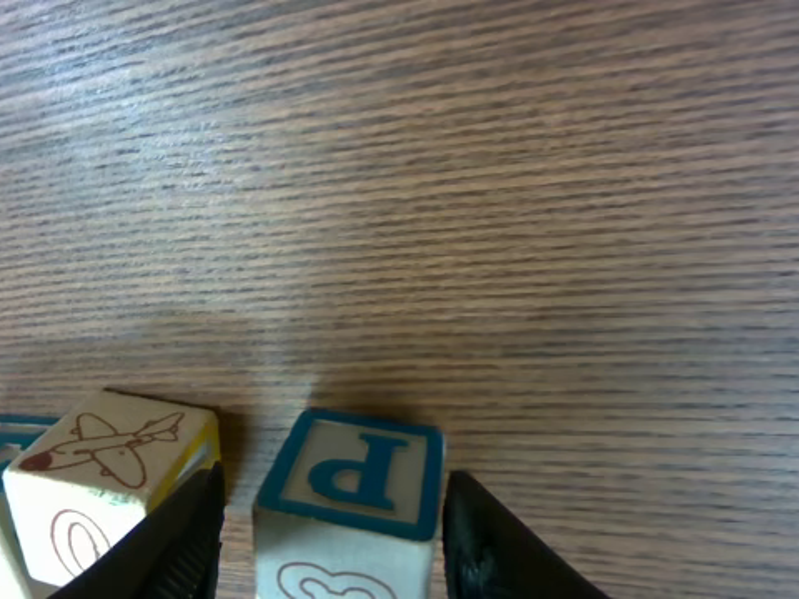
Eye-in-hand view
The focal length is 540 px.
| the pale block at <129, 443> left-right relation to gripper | Left. |
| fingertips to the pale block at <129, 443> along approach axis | 1.4 cm. |
